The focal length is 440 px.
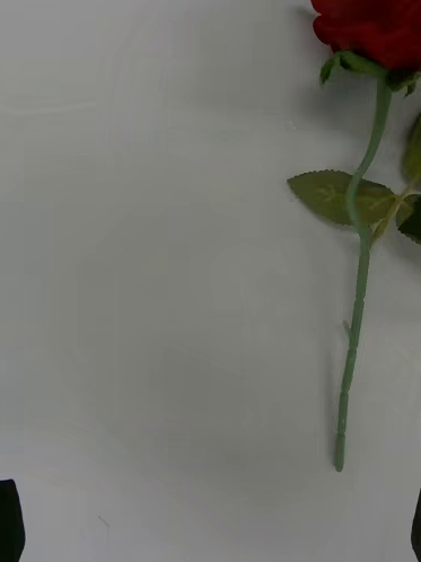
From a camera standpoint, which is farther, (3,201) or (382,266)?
(382,266)

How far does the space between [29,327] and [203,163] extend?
0.136 m

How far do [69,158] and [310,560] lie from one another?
321mm

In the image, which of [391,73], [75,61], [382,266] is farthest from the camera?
[382,266]

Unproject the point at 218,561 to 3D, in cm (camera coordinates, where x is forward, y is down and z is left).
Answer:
(31.4, 19.9, -0.6)

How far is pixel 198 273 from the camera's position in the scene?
0.258 meters

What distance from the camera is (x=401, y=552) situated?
331mm

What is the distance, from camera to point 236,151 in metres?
0.243

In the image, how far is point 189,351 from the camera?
0.270 metres

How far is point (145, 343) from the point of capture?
10.47 inches

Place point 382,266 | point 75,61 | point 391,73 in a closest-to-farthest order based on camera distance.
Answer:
point 391,73 < point 75,61 < point 382,266

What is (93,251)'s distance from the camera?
0.816 feet

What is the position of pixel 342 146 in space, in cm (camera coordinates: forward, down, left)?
(24.8, -7.7, -7.5)

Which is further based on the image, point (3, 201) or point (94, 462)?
point (94, 462)

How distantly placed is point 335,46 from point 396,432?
9.74 inches

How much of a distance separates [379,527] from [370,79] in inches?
12.09

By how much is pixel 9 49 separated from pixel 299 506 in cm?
33.1

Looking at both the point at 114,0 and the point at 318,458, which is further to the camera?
the point at 318,458

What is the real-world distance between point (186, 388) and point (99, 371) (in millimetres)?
54

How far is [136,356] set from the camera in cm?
26.7

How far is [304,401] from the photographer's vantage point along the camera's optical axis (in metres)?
0.288

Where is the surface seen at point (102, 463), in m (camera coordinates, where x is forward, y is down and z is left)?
(0.283, 0.116, 0.069)

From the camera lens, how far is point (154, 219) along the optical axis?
0.248m
